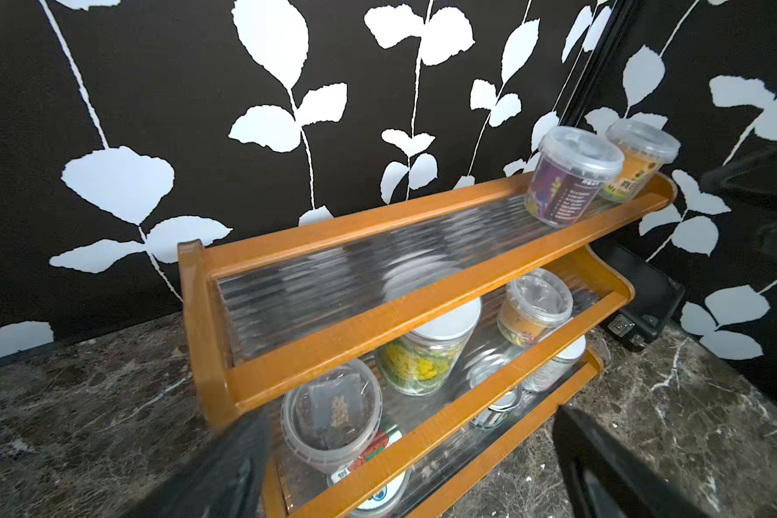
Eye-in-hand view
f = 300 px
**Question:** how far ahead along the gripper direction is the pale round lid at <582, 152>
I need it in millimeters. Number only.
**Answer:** 187

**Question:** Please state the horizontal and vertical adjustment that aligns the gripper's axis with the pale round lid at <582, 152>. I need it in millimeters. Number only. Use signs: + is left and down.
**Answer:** -138, -50

